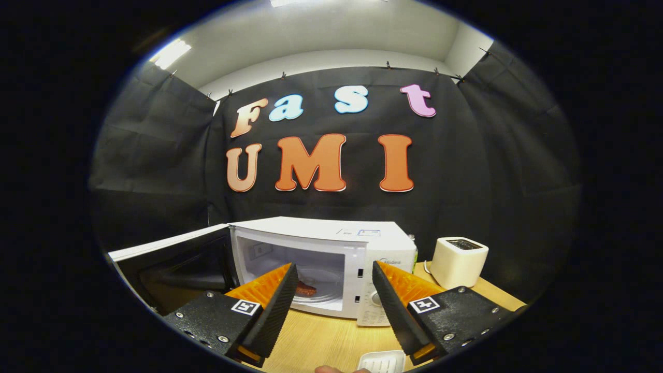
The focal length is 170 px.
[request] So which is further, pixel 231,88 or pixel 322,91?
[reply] Pixel 231,88.
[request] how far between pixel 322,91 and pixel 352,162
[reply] 556mm.
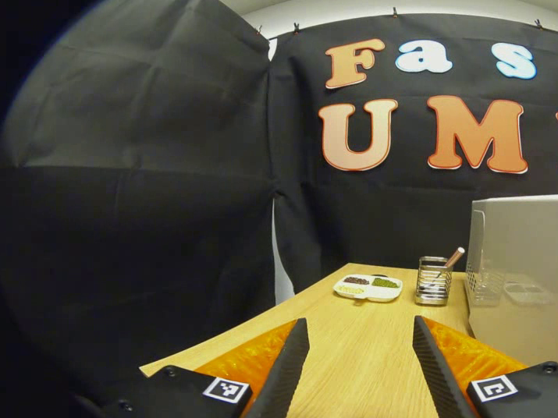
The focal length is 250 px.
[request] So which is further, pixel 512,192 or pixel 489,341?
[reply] Pixel 512,192.
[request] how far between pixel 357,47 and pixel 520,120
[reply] 770mm.
